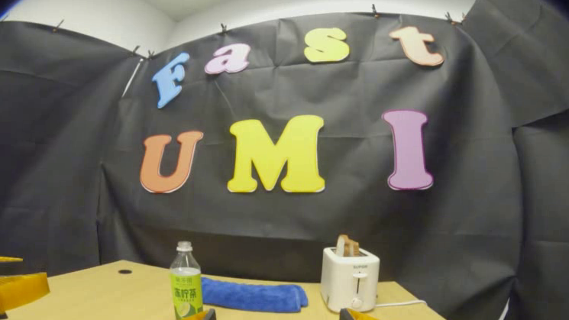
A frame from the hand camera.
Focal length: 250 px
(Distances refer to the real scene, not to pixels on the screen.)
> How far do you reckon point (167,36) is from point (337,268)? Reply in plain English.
The vector from point (167,36) to point (337,268) has a length of 254.2 cm.
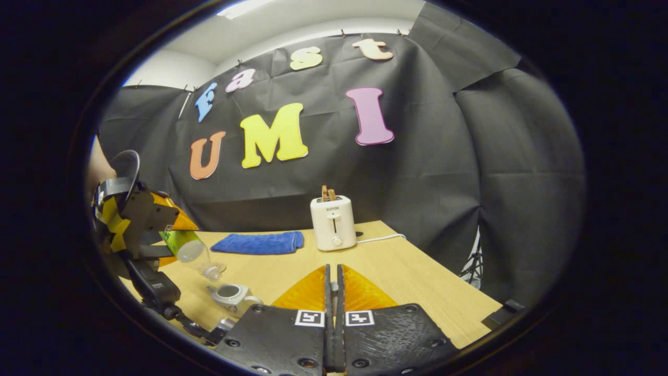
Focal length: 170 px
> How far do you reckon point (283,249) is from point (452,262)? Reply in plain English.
The vector from point (283,249) to point (452,262) has a length of 71.0 cm.
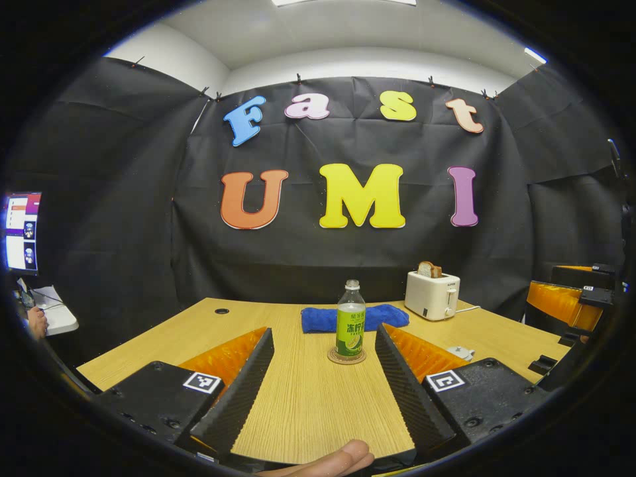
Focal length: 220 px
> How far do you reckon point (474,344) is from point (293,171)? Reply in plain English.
The vector from point (474,344) to point (293,171) has a length of 91.4 cm.
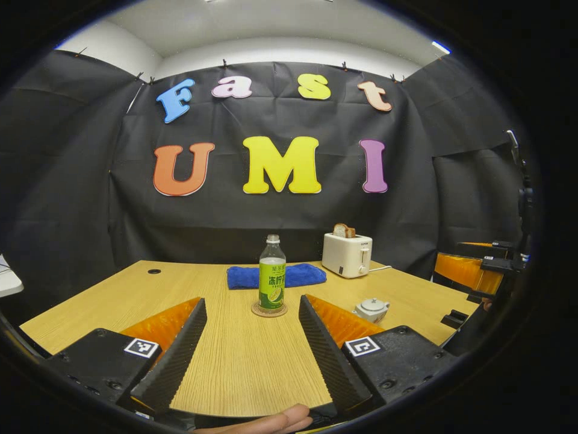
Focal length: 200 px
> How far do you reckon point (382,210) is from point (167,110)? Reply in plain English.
The vector from point (382,210) to point (167,110) has a length of 123.1 cm.
